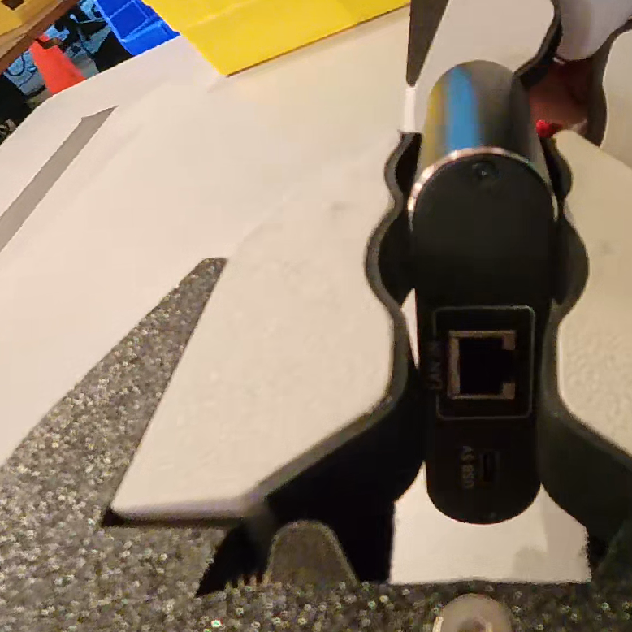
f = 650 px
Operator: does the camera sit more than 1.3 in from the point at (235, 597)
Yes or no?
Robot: yes
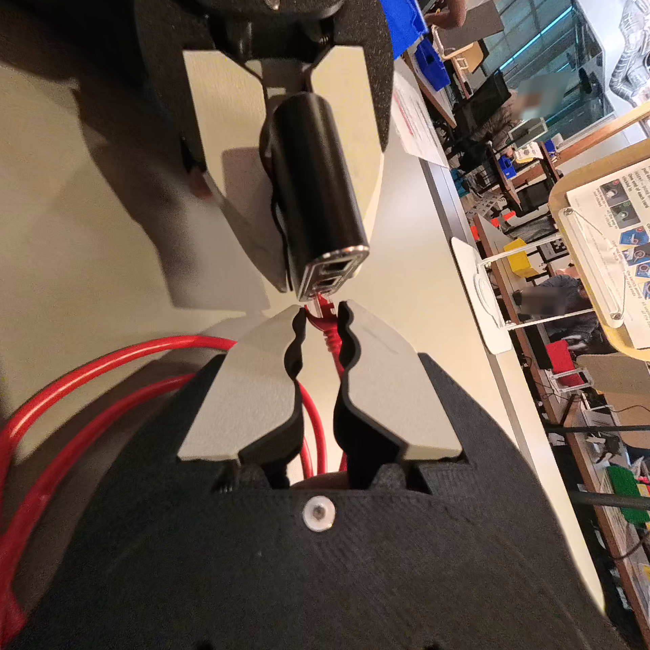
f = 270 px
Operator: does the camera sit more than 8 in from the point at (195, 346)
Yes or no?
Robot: no
